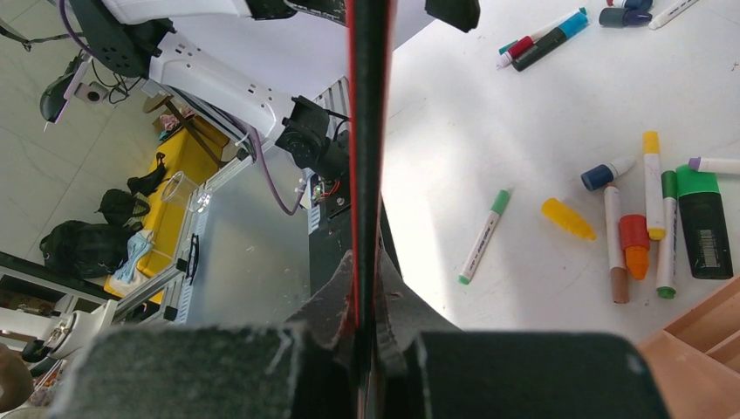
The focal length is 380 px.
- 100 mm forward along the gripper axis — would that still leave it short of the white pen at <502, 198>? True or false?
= true
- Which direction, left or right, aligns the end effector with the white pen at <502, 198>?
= right
